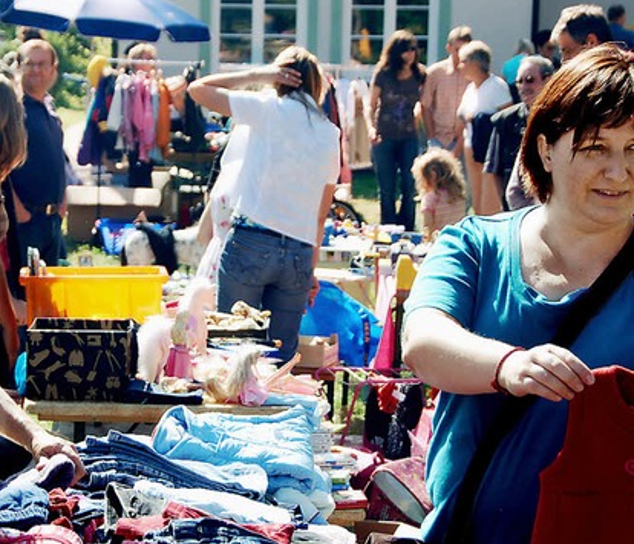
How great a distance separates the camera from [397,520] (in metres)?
5.07

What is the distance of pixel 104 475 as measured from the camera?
3.74m

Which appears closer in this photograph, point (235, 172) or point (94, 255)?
point (235, 172)

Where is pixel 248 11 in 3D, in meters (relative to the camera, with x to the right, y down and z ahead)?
(-0.89, -3.40, 18.58)

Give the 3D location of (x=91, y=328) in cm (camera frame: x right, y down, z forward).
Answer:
(-80, 20, 502)

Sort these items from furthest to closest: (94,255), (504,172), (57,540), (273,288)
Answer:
(94,255), (504,172), (273,288), (57,540)

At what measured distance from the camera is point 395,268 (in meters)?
7.54

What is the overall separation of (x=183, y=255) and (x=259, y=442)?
5480 millimetres

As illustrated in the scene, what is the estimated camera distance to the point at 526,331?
8.19ft

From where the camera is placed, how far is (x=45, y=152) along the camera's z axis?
25.7 feet

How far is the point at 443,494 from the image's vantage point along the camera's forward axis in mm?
2546

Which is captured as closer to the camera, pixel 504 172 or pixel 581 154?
pixel 581 154

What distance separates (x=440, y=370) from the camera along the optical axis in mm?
2398

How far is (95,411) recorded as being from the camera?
4.91 m

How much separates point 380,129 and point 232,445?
922 cm

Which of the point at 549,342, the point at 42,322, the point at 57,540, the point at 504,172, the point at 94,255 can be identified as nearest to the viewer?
the point at 549,342

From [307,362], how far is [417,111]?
691 centimetres

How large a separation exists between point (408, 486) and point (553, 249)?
8.18 ft

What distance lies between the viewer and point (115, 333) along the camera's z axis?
493cm

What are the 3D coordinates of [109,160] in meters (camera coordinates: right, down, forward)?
(-2.16, -1.17, 14.76)

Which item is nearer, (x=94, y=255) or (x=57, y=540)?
(x=57, y=540)

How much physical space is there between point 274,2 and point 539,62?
36.7 ft

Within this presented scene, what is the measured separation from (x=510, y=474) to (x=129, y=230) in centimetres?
815
